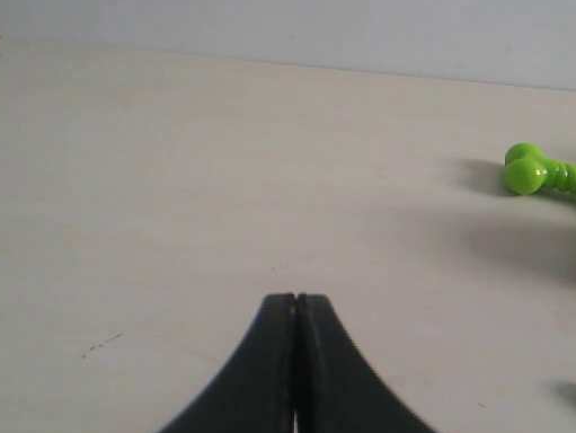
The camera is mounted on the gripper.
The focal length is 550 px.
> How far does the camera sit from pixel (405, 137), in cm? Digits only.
52.9
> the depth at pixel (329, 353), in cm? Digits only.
9.1
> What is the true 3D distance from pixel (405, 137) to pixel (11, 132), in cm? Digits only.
35.4
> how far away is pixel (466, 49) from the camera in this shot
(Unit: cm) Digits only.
62.5
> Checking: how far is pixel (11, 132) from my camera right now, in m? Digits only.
0.482
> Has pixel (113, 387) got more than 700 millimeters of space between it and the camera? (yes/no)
No
